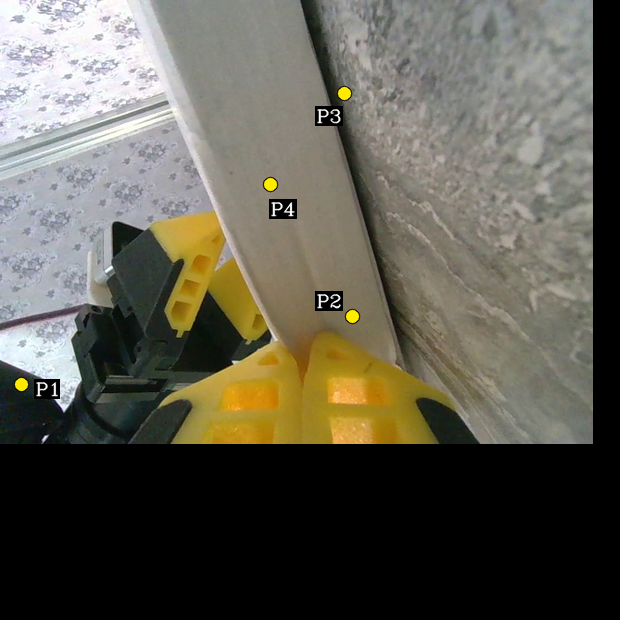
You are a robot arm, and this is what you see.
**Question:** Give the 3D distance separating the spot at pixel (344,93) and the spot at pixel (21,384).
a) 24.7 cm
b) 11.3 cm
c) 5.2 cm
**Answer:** a)

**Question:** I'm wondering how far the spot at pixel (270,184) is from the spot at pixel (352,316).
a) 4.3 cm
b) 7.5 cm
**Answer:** a)

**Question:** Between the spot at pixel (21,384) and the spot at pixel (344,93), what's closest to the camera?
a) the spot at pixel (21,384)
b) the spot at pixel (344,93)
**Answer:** b)

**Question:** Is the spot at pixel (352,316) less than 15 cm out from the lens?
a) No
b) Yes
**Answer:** b)

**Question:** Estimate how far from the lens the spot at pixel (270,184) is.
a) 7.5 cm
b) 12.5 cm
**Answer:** a)

